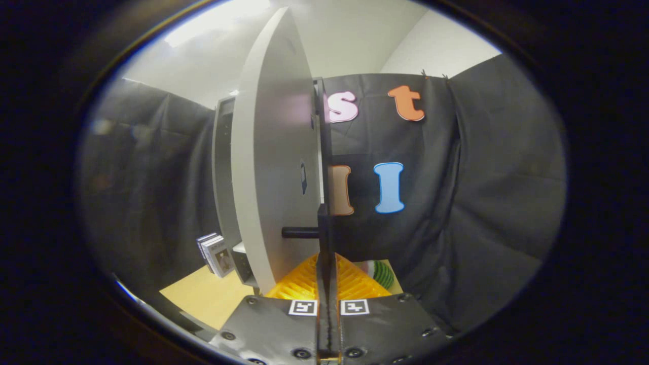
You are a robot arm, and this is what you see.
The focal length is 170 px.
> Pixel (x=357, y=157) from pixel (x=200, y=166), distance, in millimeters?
985 mm
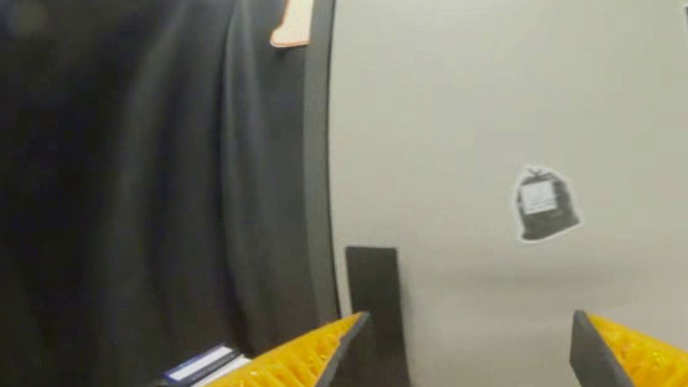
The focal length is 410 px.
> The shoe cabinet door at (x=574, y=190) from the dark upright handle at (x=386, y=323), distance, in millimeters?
142 mm
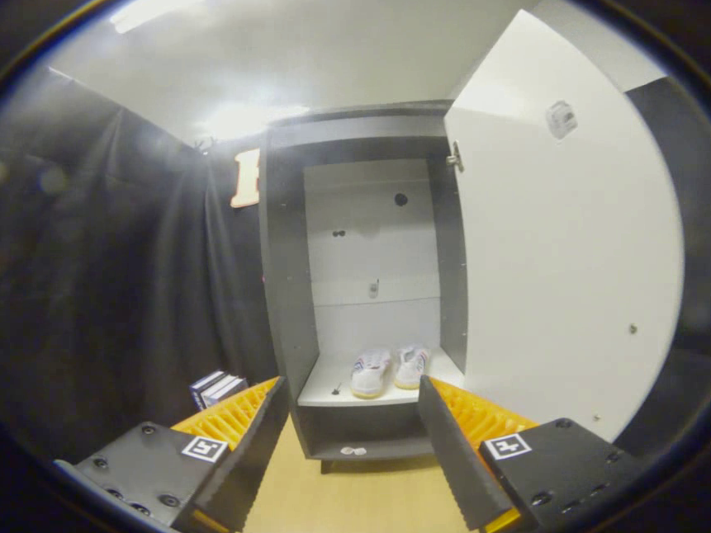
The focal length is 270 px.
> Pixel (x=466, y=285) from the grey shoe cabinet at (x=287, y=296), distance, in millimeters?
343 mm
